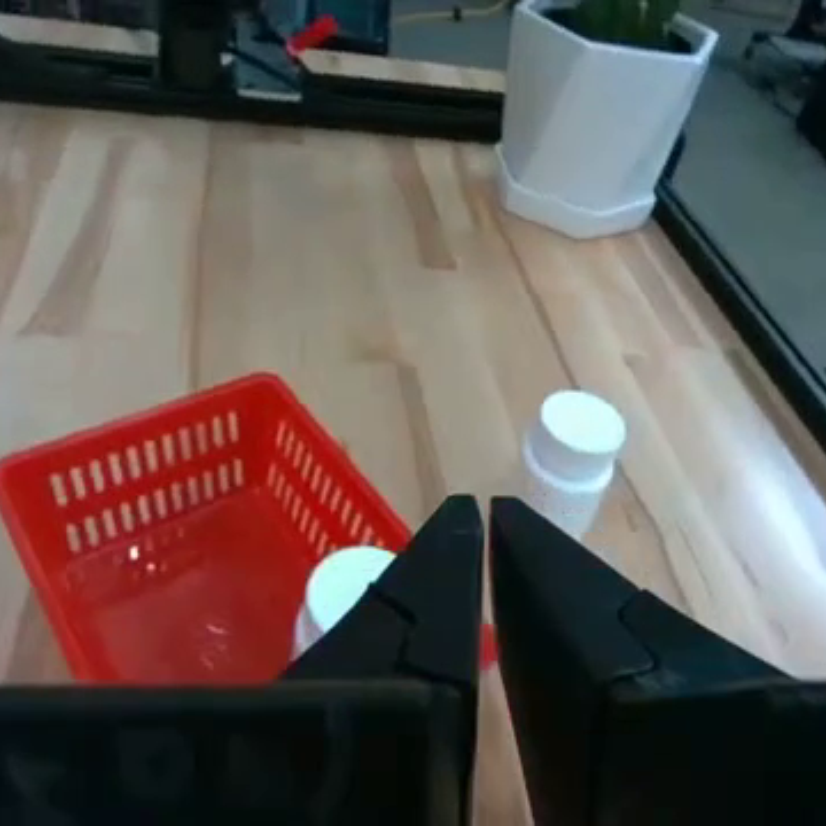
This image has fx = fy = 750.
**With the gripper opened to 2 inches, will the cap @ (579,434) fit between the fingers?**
Yes.

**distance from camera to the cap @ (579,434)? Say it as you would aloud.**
Twelve inches.

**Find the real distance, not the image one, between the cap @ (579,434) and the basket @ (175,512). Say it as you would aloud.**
Seven inches.

